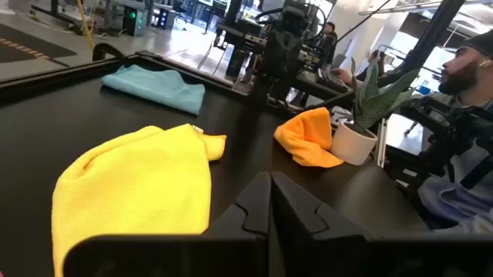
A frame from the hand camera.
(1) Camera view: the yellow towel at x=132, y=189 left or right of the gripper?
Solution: It's left for the yellow towel at x=132, y=189.
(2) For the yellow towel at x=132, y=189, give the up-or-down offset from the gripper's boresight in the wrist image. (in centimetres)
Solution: Roughly 9.6 centimeters down.
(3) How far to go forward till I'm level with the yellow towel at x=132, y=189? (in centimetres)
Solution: 15.4 centimeters in the pointing direction.
